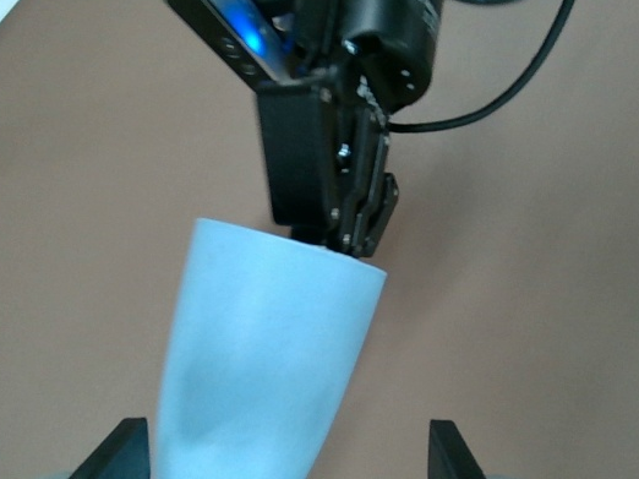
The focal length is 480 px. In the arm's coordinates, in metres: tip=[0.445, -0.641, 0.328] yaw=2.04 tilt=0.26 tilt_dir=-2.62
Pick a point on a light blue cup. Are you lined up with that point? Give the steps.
Light blue cup: pixel (274, 311)
Going straight down, the gripper lands at: (297, 425)
Error right in the picture ≈ -0.008 m
Error up in the picture ≈ 0.050 m
Picture right, in the arm's axes = (cos(yaw), sin(yaw)) = (cos(2.04), sin(2.04)) = (-0.452, 0.892)
Picture up, in the arm's axes = (-sin(yaw), cos(yaw)) = (-0.892, -0.452)
Move = error right * picture right + error up * picture up = -0.008 * (-0.452, 0.892) + 0.050 * (-0.892, -0.452) = (-0.041, -0.030) m
Target = tip + move = (0.445, -0.641) + (-0.041, -0.030) = (0.404, -0.671) m
Distance to move = sqrt((-0.041)^2 + (-0.030)^2) = 0.051 m
Lined up (within 0.02 m)? 0.051 >= 0.02, so no
